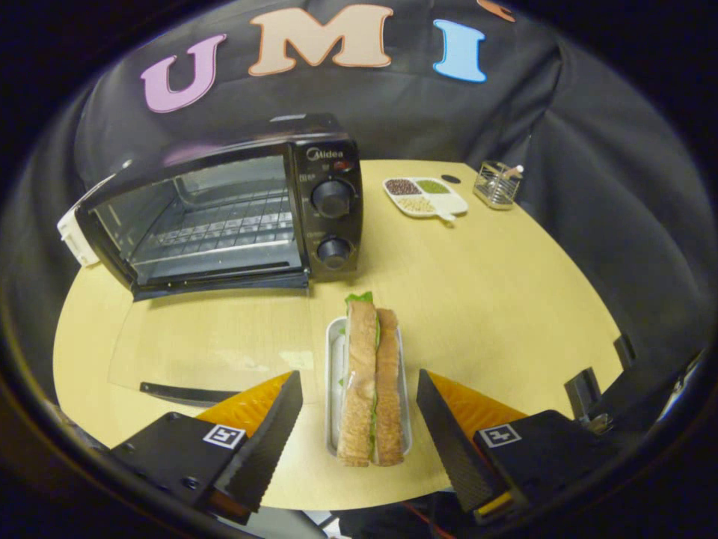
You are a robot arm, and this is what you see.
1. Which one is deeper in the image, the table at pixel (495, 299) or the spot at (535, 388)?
the table at pixel (495, 299)
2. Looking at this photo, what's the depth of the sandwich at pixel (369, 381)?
115 millimeters
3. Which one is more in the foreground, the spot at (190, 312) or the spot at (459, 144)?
the spot at (190, 312)
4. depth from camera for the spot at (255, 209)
342 millimeters
